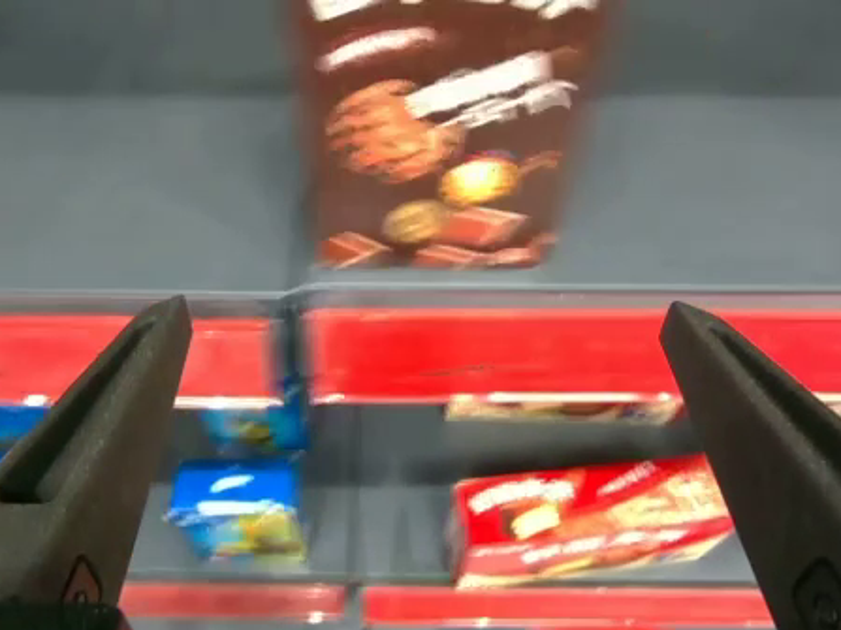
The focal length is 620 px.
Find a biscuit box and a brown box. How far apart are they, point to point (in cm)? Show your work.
Biscuit box: at (554, 523), depth ≈ 47.8 cm
Brown box: at (446, 81), depth ≈ 18.3 cm
Difference in the image plane ≈ 24.6 cm
Depth difference = 47.8 - 18.3 = 29.5 cm
Straight-line distance = √(difference in the image plane² + depth difference²) = √(24.6² + 29.5²) = 38.4 cm
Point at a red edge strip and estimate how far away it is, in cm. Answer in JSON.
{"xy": [307, 602], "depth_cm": 56.0}
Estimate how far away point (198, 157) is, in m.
0.30
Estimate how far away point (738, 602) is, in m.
0.55
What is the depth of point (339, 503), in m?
0.60
